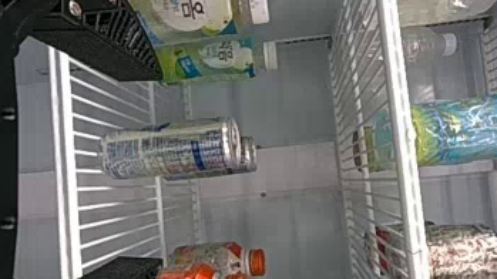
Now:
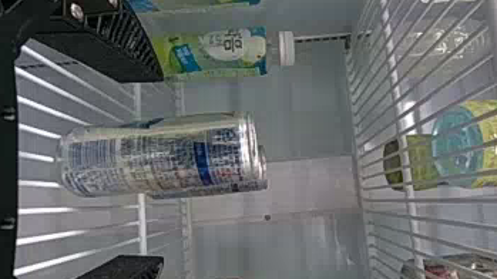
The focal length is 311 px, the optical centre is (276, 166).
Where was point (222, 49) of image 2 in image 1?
[217, 59]
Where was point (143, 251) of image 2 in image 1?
[160, 220]
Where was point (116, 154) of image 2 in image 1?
[138, 149]
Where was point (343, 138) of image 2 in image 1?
[329, 126]
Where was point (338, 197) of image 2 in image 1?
[322, 176]
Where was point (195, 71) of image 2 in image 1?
[197, 77]
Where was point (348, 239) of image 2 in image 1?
[330, 212]
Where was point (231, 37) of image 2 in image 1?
[224, 49]
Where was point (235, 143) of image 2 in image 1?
[219, 140]
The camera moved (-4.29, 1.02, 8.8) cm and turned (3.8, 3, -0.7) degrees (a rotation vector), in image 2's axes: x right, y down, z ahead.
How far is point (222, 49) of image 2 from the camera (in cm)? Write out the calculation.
Same point in image 1: (217, 59)
Lens distortion: small
Corrected for the turn = (217, 59) rotated by (-3.8, -3, 0.7) degrees = (203, 80)
Parallax in y = 80 - 49 = 31 px
Pixels from centre = 80 - 166 = -86 px
Depth = (focal length * move down - pixels from centre * move ahead) / parallax = (311 * 1.02 - (-86) * 8.8) / 31 = (317.22 - (-756.8)) / 31 = 1074.02 / 31 = 34.6 cm
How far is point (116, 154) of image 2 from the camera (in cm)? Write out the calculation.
Same point in image 1: (138, 149)
Lens distortion: small
Corrected for the turn = (138, 149) rotated by (-3.8, -3, 0.7) degrees = (118, 168)
Parallax in y = 168 - 154 = 14 px
Pixels from centre = 168 - 166 = 2 px
Depth = (focal length * move down - pixels from centre * move ahead) / parallax = (311 * 1.02 - 2 * 8.8) / 14 = (317.22 - 17.6) / 14 = 299.62 / 14 = 21.4 cm
